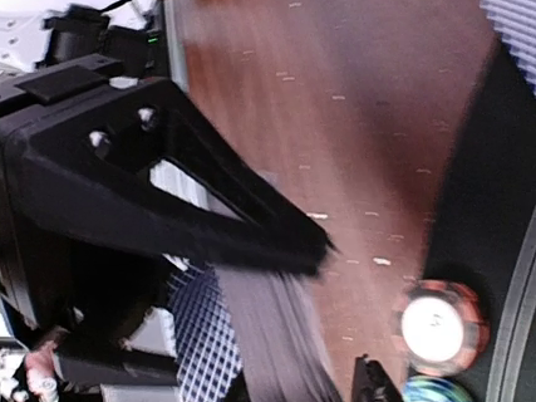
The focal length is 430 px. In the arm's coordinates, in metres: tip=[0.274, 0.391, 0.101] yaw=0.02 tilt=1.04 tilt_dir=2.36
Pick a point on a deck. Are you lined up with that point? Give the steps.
Deck: pixel (200, 338)
Where the gripper would land if it went straight down: (473, 330)
Offset right in the image ≈ -0.042 m
Offset up in the image ≈ 0.006 m
Image right, in the arm's axes = (cos(yaw), sin(yaw)) = (cos(0.02), sin(0.02)) = (1.000, 0.020)
Image up, in the arm's axes = (-sin(yaw), cos(yaw)) = (-0.020, 1.000)
Move = offset right × image right + offset up × image up = -0.042 × (1.000, 0.020) + 0.006 × (-0.020, 1.000) = (-0.042, 0.005) m
Goal = tip + move = (0.274, 0.391) + (-0.042, 0.005) = (0.232, 0.396) m
Length of the move = √((-0.042)² + 0.005²) = 0.042 m
Lined up (within 0.02 m)? 0.042 ≥ 0.02, so no
